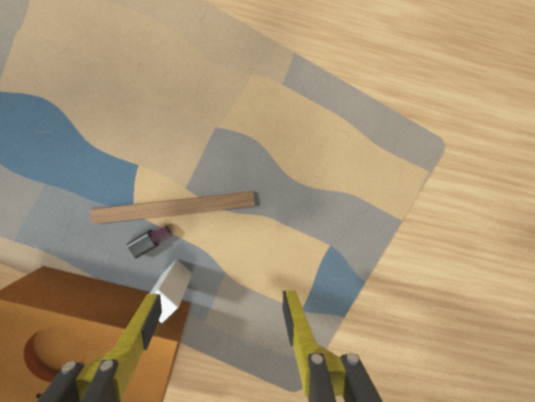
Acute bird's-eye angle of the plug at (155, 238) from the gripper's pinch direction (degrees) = 29
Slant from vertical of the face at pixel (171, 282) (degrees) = 0
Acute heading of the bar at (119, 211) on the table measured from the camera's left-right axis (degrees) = 5
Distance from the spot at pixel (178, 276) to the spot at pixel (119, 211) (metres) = 0.076
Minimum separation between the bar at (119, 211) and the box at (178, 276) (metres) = 0.042
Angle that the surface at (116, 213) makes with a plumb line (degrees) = 90
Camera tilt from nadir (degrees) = 12
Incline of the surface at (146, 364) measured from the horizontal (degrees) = 0
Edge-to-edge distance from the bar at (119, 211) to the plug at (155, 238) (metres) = 0.007
